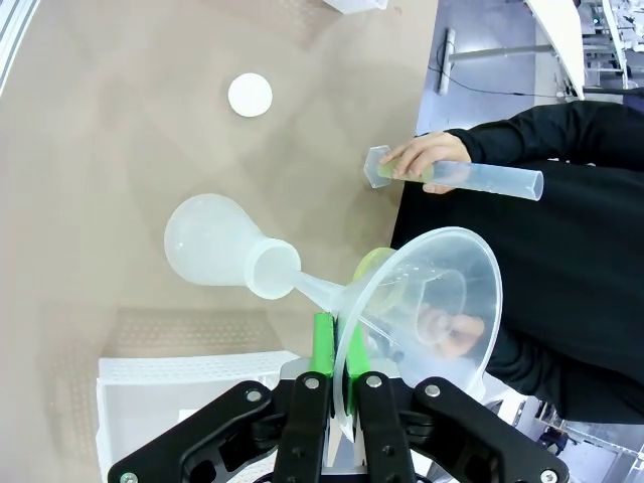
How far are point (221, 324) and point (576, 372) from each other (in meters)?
0.558

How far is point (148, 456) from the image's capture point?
0.068 meters

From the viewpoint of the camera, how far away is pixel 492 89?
2393mm

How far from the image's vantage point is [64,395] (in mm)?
322

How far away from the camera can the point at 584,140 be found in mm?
494

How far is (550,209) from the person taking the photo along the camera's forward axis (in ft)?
1.542

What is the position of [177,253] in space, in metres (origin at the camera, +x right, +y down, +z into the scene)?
(-0.166, 0.006, 0.387)

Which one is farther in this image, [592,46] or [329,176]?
[592,46]

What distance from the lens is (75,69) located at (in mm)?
281

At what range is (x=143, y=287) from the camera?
373 millimetres

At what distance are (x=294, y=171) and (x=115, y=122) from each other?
0.236 metres

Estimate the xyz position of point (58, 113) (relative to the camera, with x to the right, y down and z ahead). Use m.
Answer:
(-0.271, -0.137, 0.281)

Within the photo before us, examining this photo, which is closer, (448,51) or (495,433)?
(495,433)

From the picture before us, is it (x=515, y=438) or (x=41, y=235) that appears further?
(x=41, y=235)

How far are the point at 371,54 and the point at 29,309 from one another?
1.907 feet

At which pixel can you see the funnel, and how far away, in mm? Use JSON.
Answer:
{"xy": [432, 292], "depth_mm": 187}

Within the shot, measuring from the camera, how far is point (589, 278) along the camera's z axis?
426 millimetres
